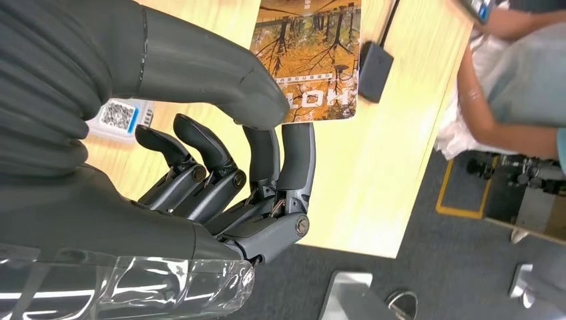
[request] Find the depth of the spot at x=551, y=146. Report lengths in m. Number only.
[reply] 0.648
